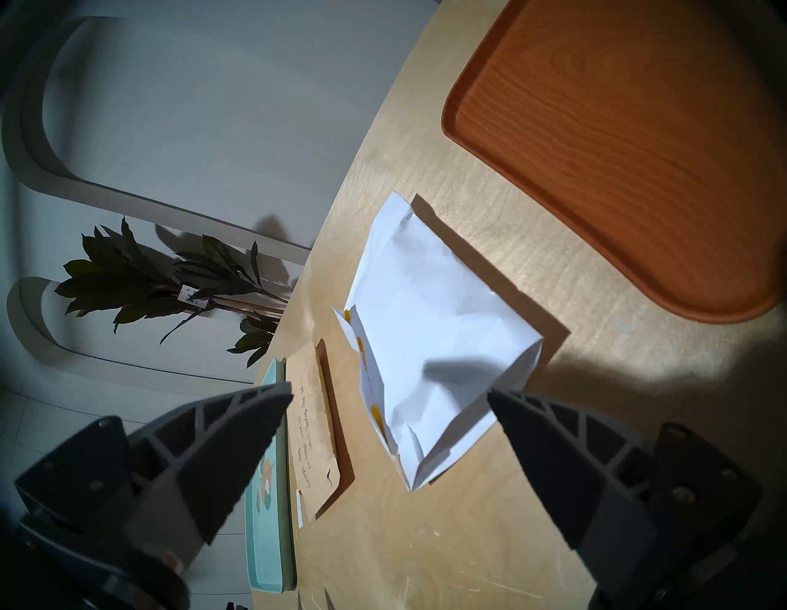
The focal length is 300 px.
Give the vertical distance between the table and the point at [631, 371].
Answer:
0.0 inches
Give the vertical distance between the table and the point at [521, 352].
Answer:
0.9 inches
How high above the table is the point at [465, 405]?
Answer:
0.9 inches
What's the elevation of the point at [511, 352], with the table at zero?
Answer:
0.9 inches
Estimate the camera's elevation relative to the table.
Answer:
5.0 inches
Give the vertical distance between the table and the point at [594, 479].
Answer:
2.0 inches
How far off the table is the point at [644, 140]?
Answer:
0.0 inches
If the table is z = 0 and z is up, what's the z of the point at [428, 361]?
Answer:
1.2 inches
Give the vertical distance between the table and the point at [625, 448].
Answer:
1.8 inches
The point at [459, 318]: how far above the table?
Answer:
1.2 inches
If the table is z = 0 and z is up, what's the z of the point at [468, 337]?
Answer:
1.1 inches
